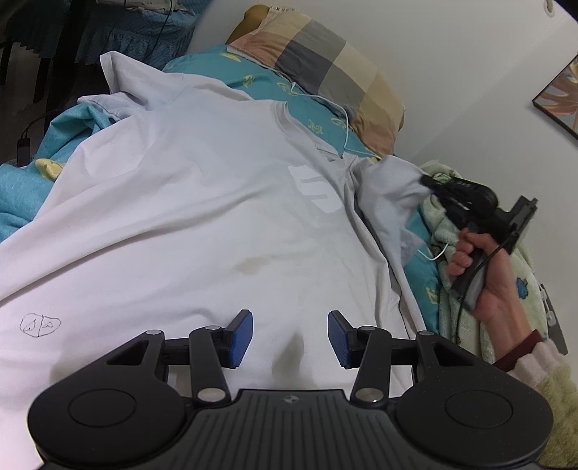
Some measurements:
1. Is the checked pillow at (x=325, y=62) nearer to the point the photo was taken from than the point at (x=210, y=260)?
Nope
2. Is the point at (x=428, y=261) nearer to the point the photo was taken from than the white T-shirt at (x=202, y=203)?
Nope
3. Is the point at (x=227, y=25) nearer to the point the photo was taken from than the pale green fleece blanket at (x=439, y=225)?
Nope
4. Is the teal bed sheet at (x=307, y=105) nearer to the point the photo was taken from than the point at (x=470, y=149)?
Yep
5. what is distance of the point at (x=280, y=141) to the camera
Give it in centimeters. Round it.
About 39 cm
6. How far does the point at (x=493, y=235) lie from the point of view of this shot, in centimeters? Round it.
About 29 cm
